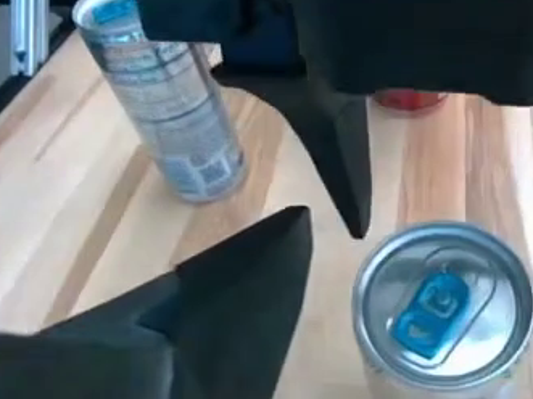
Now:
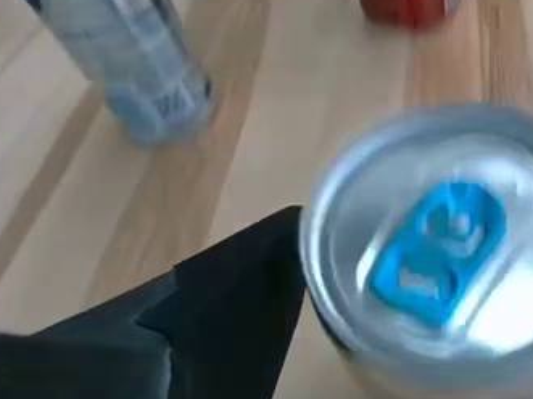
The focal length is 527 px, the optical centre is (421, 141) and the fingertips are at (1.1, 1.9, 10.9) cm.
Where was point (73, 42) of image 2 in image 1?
[145, 125]
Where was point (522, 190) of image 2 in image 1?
[481, 281]
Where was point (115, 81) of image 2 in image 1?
[172, 154]
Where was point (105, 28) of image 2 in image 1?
[171, 116]
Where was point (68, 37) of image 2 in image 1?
[142, 121]
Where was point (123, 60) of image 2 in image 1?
[181, 140]
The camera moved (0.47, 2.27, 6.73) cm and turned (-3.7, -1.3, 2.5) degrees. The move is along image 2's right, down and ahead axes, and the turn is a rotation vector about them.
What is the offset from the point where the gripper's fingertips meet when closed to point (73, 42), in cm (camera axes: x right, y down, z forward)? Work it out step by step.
In image 1: (145, 125)
Lens distortion: small
Corrected for the turn = (145, 125) rotated by (3.7, 1.3, -2.5) degrees = (158, 103)
Disparity in x = 158 − 73 = 85 px
Pixels from centre = 158 − 421 = -263 px
Depth = (focal length × move right − pixels from centre × move ahead) / disparity = (527 × 0.47 − (-263) × 6.73) / 85 = (247.69 − (-1769.99)) / 85 = 2017.68 / 85 = 23.7 cm
Right of the camera ≈ -15.9 cm
Down from the camera ≈ -4.5 cm
From the fingertips = (right, down, depth) − fingertips = (-15.9, -4.5, 23.7) − (1.1, 1.9, 10.9) = (-17.0, -6.4, 12.8) cm
Between the fingers? no
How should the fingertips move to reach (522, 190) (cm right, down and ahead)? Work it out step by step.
In image 1: (481, 281)
Lens distortion: small
Corrected for the turn = (481, 281) rotated by (3.7, 1.3, -2.5) degrees = (497, 243)
Disparity in y = 243 − 190 = 53 px
Pixels from centre = 243 − 141 = 102 px
Depth = (focal length × move down − pixels from centre × move ahead) / disparity = (527 × 2.27 − 102 × 6.73) / 53 = (1196.29 − 686.46) / 53 = 509.83 / 53 = 9.6 cm
Right of the camera = (x − centre x) × depth / focal length = (522 − 421) × 9.6 / 527 = 1.8 cm
Down from the camera = (y − centre y) × depth / focal length = (190 − 141) × 9.6 / 527 = 0.9 cm
From the fingertips = (right, down, depth) − fingertips = (1.8, 0.9, 9.6) − (1.1, 1.9, 10.9) = (0.7, -1.0, -1.3) cm
Between the fingers? maybe
